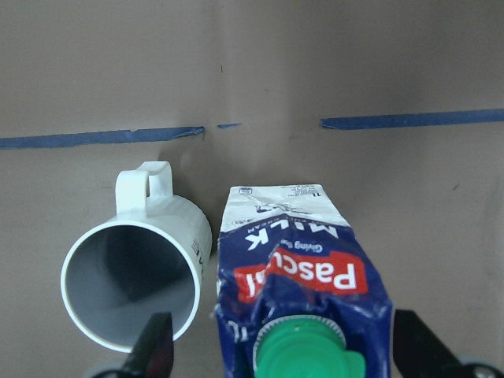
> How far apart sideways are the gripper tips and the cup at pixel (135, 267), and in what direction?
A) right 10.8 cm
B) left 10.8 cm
B) left 10.8 cm
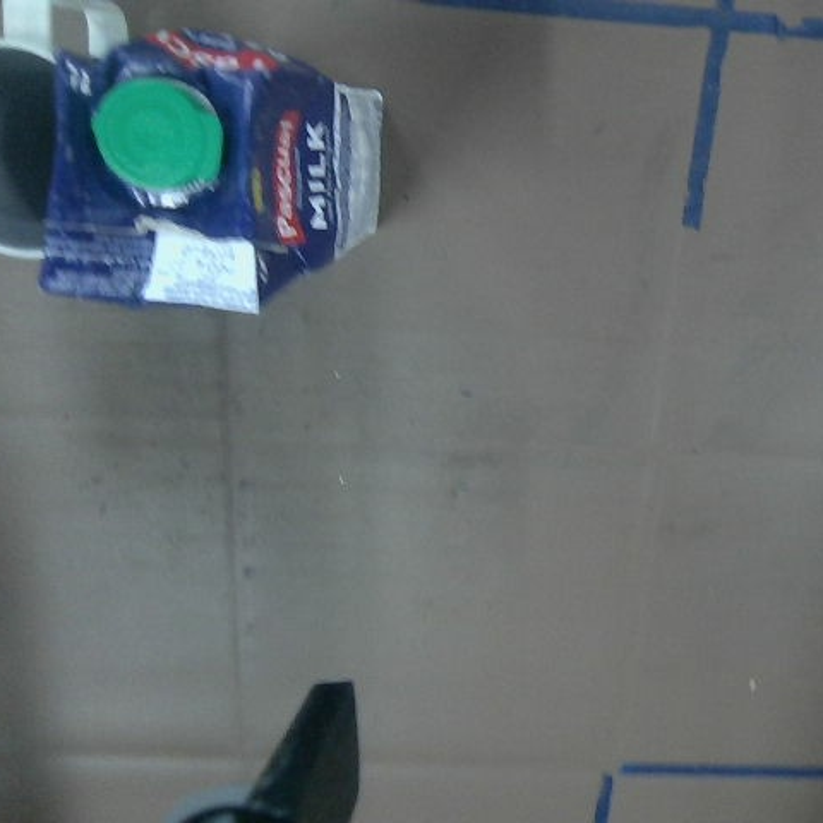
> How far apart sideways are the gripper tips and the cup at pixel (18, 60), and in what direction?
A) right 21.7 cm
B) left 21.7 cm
B) left 21.7 cm
